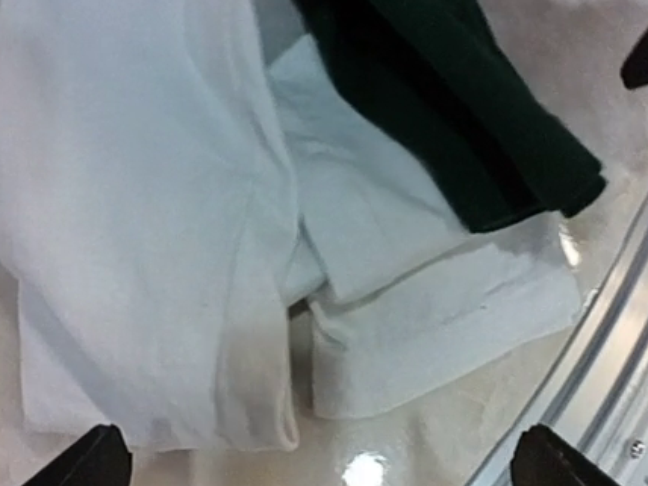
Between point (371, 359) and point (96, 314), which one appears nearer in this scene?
point (96, 314)

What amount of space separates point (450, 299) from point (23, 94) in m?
0.185

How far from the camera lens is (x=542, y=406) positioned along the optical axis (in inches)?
8.50

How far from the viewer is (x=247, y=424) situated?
5.69 inches

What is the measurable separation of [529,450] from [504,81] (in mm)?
121

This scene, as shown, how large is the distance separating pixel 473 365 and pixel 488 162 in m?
0.085

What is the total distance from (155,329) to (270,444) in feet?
0.158

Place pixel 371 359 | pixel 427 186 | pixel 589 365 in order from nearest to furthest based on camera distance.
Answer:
1. pixel 427 186
2. pixel 371 359
3. pixel 589 365

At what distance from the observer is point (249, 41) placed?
0.151 metres

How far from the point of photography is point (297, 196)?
0.519 ft

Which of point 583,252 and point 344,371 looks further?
point 583,252

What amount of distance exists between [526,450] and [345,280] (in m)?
0.077

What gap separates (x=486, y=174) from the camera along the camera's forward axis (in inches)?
7.10

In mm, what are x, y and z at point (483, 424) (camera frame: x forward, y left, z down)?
(207, -69, 79)

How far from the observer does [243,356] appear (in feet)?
0.473

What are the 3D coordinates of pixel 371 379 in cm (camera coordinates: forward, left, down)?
(19.6, -1.9, 5.3)

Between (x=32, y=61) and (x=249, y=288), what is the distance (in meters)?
0.123

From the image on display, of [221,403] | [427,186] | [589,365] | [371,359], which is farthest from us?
[589,365]

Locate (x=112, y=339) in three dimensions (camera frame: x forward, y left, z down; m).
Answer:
(0.148, 0.064, 0.031)

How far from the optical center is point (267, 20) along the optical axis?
20.4 centimetres

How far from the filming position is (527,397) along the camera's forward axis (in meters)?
0.214

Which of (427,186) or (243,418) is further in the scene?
(427,186)

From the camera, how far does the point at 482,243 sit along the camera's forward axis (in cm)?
21.4
